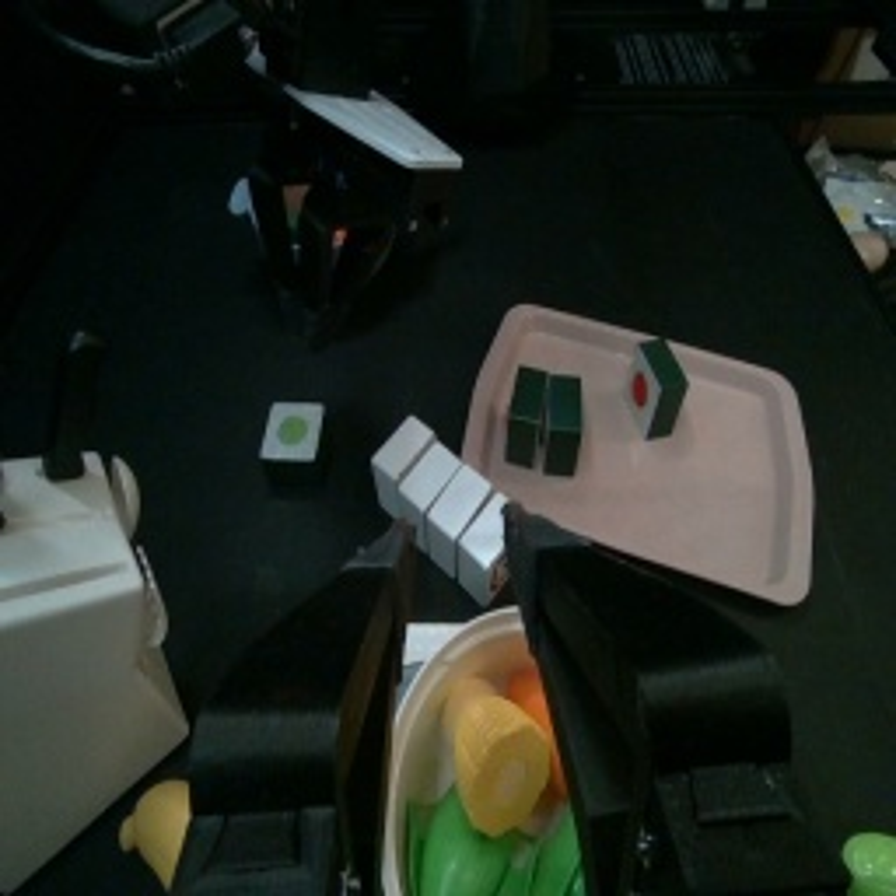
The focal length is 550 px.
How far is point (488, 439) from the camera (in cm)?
41.4
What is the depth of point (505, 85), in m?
0.572
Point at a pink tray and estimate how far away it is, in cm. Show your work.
Position in the image: (701, 491)
Opposite edges: (479, 386), (813, 500)
Size in pixels = √((813 − 479)² + (500 − 386)²) = 353 px
Actual size ≈ 24.4 cm
Depth = focal length × actual size / size in pixels = 550 × 24.4 / 353 = 38.0 cm
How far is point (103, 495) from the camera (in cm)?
24.2
